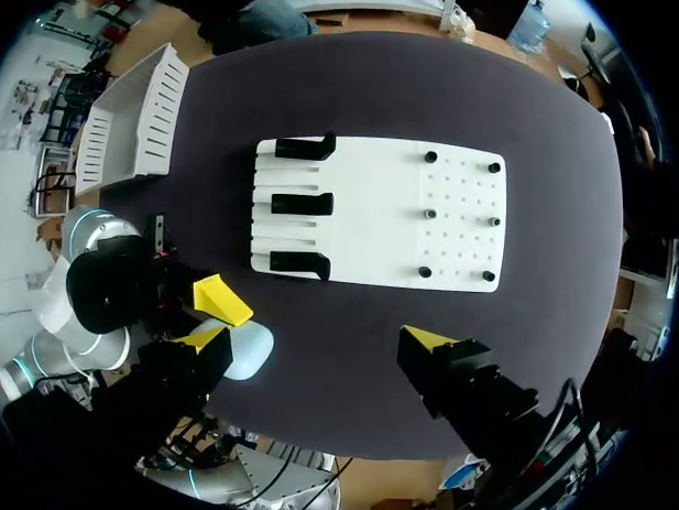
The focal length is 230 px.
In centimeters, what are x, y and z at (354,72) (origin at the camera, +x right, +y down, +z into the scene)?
(2.4, -22.7, 22.4)

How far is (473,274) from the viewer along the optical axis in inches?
9.11

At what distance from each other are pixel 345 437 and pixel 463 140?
1.496 ft

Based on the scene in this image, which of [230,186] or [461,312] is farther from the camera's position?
[230,186]

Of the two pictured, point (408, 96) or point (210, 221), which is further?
point (210, 221)

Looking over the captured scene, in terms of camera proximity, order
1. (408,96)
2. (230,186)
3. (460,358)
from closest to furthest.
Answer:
(460,358) → (408,96) → (230,186)

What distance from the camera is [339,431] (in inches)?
11.59

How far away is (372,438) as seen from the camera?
0.29 meters

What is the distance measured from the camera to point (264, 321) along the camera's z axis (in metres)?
0.28

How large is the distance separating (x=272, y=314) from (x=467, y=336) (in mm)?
249

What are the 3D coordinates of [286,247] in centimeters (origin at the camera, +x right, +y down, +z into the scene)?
(-5.9, -0.9, 25.8)

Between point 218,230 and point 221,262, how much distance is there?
43 millimetres

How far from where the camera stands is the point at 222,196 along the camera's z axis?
271 millimetres

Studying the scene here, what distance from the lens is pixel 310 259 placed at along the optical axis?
231 millimetres

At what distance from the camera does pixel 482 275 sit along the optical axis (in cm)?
23.0

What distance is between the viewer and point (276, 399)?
302mm

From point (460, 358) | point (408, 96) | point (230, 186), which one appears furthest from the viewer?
point (230, 186)

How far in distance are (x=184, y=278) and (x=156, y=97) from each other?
1.020 ft

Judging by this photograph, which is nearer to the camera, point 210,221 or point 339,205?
point 339,205

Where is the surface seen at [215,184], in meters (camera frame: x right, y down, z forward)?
(-0.166, -0.095, 0.270)

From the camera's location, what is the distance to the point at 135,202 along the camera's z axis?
29.9cm

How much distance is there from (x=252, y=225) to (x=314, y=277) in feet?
0.31

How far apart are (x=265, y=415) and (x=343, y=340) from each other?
0.707ft
